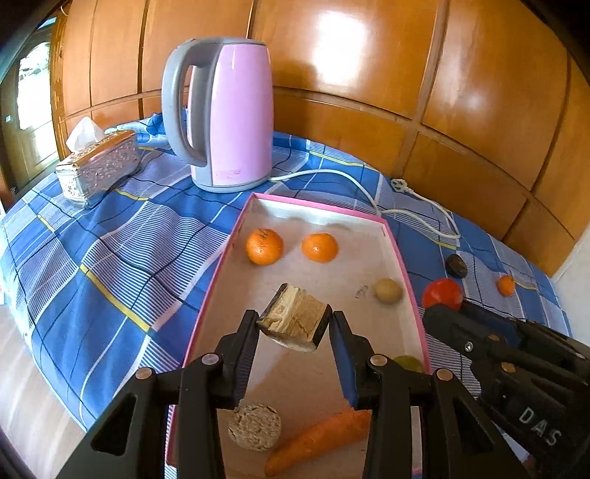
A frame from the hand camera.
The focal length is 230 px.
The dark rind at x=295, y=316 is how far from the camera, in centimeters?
10 centimeters

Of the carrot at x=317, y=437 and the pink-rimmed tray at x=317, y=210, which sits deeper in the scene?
The pink-rimmed tray

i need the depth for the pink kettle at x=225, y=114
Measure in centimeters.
25 centimeters

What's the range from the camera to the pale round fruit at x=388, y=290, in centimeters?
22 centimeters

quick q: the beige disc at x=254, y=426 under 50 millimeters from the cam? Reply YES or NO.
NO

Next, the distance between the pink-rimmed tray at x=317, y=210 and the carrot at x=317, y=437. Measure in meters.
0.26 meters

